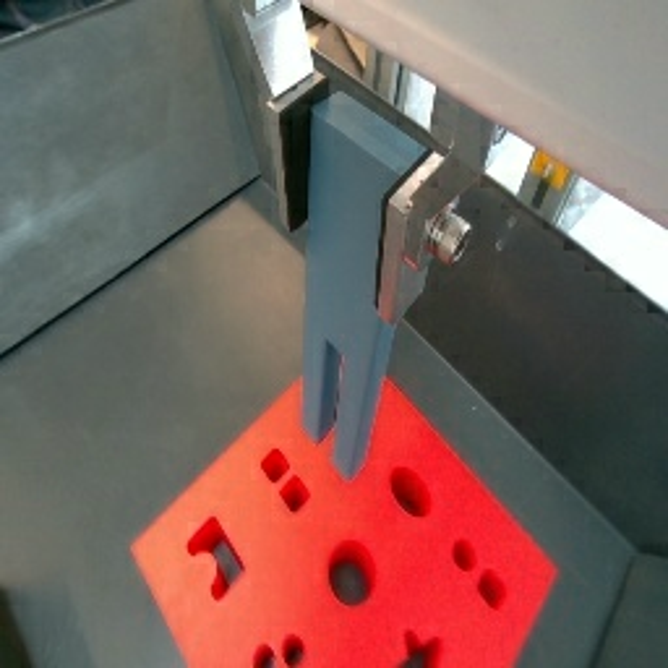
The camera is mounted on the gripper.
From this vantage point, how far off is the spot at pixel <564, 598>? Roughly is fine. 34 centimeters.
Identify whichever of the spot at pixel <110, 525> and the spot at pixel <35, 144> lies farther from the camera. The spot at pixel <35, 144>.
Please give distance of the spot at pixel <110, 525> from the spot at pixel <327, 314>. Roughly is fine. 29 centimeters.
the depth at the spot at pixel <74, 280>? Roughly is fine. 45 centimeters.
